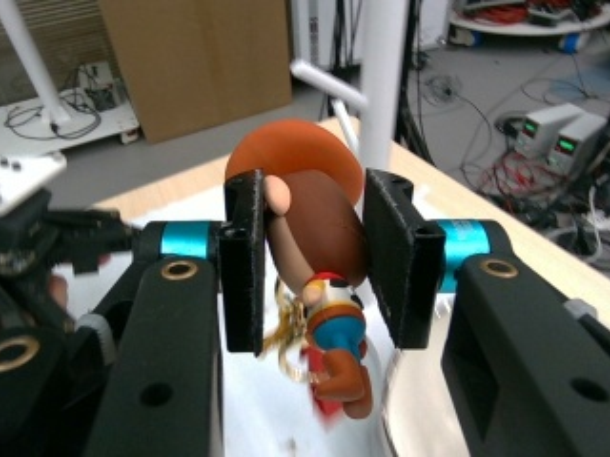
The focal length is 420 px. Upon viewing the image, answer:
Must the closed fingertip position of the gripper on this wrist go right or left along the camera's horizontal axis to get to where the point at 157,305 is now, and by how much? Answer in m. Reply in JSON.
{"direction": "left", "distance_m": 0.025}

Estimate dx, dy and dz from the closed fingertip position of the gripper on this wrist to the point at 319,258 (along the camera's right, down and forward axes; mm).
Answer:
(1, 1, -8)

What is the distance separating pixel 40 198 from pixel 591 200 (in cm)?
156.5

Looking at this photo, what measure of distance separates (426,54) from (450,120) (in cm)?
76.5

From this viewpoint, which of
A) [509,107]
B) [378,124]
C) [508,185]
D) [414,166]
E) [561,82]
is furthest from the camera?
[561,82]

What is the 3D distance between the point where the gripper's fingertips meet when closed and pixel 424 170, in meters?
0.441

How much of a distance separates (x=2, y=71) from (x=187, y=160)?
116.7cm

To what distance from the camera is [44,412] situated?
50 millimetres

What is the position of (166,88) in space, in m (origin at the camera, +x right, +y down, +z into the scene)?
(-0.602, -0.610, 1.768)

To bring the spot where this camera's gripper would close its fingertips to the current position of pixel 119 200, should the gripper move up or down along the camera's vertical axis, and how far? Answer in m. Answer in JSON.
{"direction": "up", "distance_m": 0.042}

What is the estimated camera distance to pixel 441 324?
0.804 feet

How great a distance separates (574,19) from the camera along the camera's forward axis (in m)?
2.366

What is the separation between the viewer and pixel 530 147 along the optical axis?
5.233 feet

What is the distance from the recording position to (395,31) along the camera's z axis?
0.683ft

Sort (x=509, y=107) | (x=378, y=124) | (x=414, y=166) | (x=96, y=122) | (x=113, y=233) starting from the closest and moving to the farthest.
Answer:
(x=378, y=124) < (x=113, y=233) < (x=414, y=166) < (x=96, y=122) < (x=509, y=107)

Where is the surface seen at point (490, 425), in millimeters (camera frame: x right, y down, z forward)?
(29, 31, 66)

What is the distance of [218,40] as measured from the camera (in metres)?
1.762

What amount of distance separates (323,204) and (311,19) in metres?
2.103

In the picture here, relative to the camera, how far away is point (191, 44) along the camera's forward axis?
171.7cm

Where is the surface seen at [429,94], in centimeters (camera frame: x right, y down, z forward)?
(62.8, -68.0, 212.7)

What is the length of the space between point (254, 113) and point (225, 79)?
232mm

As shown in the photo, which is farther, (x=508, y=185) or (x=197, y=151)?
(x=197, y=151)

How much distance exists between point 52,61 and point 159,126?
747 millimetres

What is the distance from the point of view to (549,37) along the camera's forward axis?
2577 millimetres

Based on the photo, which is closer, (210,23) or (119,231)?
(119,231)

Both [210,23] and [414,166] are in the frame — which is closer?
[414,166]

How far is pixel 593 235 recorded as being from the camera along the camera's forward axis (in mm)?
1310
